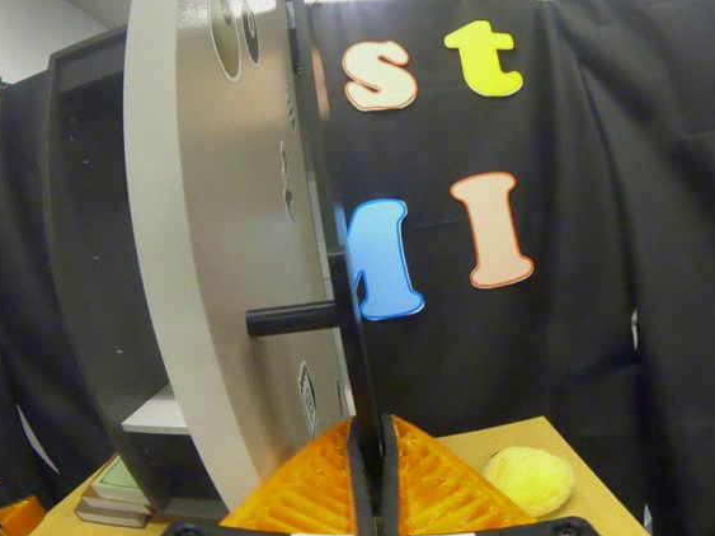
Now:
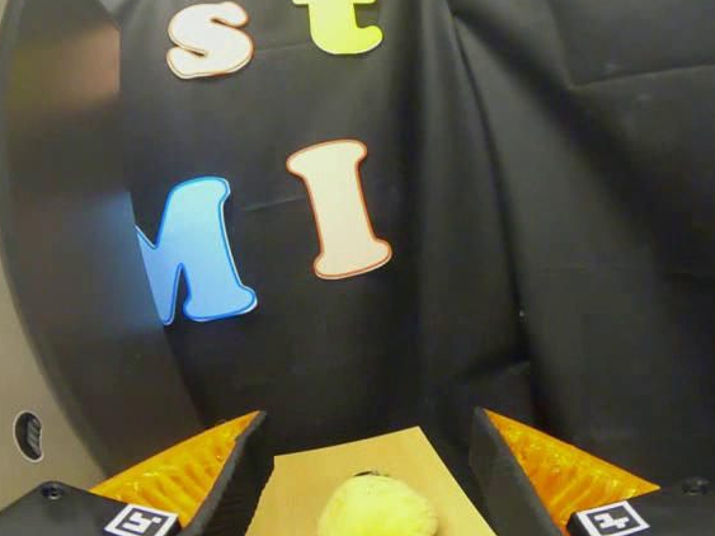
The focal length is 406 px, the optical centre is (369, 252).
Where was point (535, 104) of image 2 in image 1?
[652, 148]
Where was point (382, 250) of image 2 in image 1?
[526, 266]
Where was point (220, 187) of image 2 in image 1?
[398, 208]
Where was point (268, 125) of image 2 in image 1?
[433, 155]
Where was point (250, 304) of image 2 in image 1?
[418, 306]
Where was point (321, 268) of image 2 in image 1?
[477, 279]
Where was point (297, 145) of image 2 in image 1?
[459, 174]
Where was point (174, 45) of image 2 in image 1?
[350, 79]
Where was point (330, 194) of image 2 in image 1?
[486, 218]
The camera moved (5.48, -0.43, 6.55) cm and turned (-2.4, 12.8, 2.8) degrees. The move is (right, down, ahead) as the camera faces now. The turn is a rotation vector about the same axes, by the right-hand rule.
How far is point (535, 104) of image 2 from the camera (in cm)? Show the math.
In image 1: (652, 148)
Lens distortion: too large to triangulate
Estimated depth ≈ 27.6 cm
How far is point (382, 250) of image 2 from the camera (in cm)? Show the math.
In image 1: (526, 266)
Lens distortion: too large to triangulate
Estimated depth ≈ 33.2 cm
